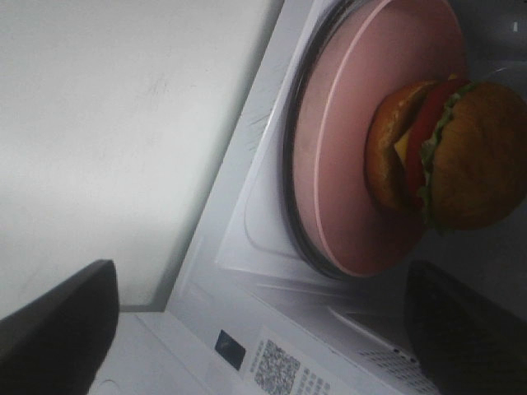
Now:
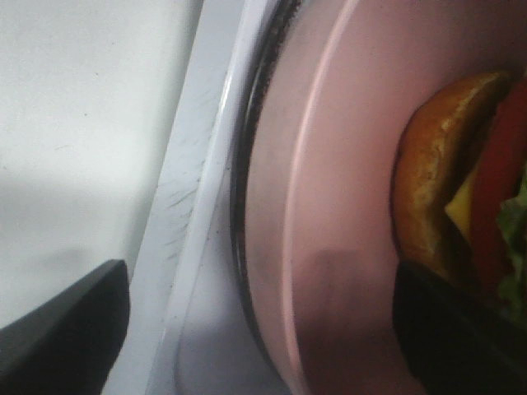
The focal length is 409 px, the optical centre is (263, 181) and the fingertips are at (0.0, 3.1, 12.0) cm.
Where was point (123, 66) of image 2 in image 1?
[229, 43]
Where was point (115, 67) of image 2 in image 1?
[225, 45]
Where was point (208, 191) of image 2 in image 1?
[276, 115]
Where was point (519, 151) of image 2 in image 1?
[434, 116]
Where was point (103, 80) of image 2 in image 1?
[218, 51]
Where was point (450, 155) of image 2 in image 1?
[401, 120]
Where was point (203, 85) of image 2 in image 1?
[276, 61]
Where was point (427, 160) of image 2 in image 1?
[388, 121]
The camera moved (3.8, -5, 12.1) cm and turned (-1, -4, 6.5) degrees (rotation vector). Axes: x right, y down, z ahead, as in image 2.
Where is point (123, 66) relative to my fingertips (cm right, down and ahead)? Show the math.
Same point in image 1: (229, 43)
Lens distortion: small
Without the rotation = (229, 43) rotated by (1, 4, -6.5) degrees = (242, 39)
Shift in x = 242 - 123 = 119 px
Pixels from centre = 242 - 263 = -21 px
Depth = (focal length × move right - pixels from centre × move ahead) / shift = (409 × 3.8 - (-21) × 12.1) / 119 = (1554.2 - (-254.1)) / 119 = 1808.3 / 119 = 15.2 cm
Right of the camera = (x - centre x) × depth / focal length = (123 - 263) × 15.2 / 409 = -5.2 cm
Down from the camera = (y - centre y) × depth / focal length = (66 - 181) × 15.2 / 409 = -4.3 cm
Offset = (right, down, depth) - fingertips = (-5.2, -4.3, 15.2) - (0.0, 3.1, 12.0) = (-5.2, -7.4, 3.2) cm
Would closing now pinch that exact spot? no
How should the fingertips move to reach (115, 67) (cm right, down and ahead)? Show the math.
Same point in image 1: (225, 45)
Lens distortion: small
Without the rotation = (225, 45) rotated by (1, 4, -6.5) degrees = (238, 41)
Shift in x = 238 - 115 = 123 px
Pixels from centre = 238 - 263 = -25 px
Depth = (focal length × move right - pixels from centre × move ahead) / shift = (409 × 3.8 - (-25) × 12.1) / 123 = (1554.2 - (-302.5)) / 123 = 1856.7 / 123 = 15.1 cm
Right of the camera = (x - centre x) × depth / focal length = (115 - 263) × 15.1 / 409 = -5.5 cm
Down from the camera = (y - centre y) × depth / focal length = (67 - 181) × 15.1 / 409 = -4.2 cm
Offset = (right, down, depth) - fingertips = (-5.5, -4.2, 15.1) - (0.0, 3.1, 12.0) = (-5.5, -7.3, 3.1) cm
Would closing now pinch that exact spot? no
